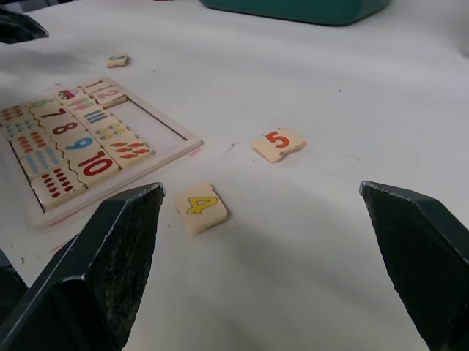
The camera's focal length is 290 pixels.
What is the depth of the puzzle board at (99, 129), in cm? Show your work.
Actual span: about 13.0 cm
Opposite edges: (11, 174), (149, 105)
Span in the image = sqrt((149 - 11)^2 + (174 - 105)^2) = 154 px
Distance from the camera = focal length * actual span / span in the image = 290 * 13.0 / 154 = 24.5 cm
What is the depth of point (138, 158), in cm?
21.8
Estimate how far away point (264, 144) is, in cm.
22.7
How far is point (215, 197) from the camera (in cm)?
18.6
